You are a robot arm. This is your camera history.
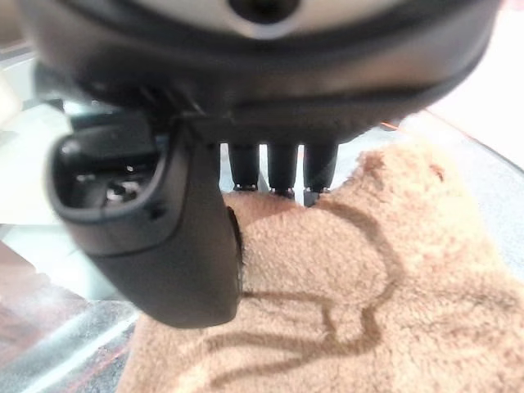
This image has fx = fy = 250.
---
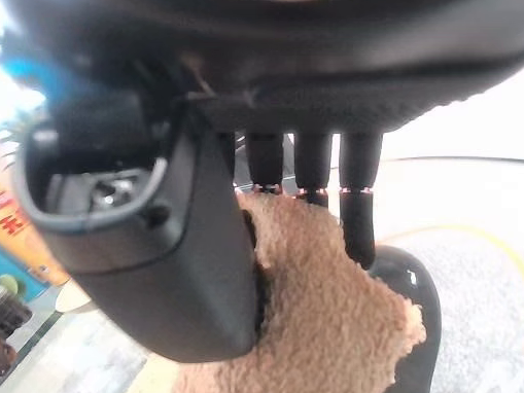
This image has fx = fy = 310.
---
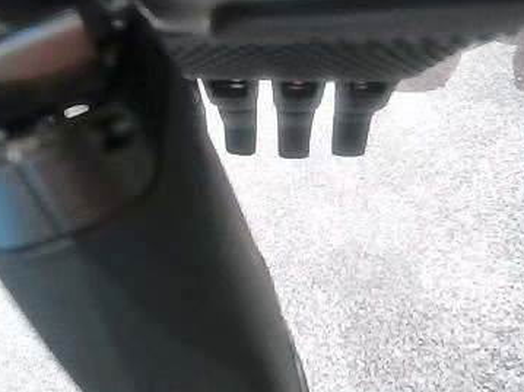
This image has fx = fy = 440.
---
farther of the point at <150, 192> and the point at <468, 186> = point at <468, 186>
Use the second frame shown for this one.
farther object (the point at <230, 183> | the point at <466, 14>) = point at <230, 183>
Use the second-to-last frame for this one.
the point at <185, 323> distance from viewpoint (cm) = 7.8
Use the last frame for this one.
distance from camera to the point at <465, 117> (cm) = 53.4
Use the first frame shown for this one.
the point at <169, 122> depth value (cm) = 5.4
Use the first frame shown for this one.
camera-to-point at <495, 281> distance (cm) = 8.7
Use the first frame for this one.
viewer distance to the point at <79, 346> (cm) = 15.8
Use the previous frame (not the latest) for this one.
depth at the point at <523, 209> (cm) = 18.3
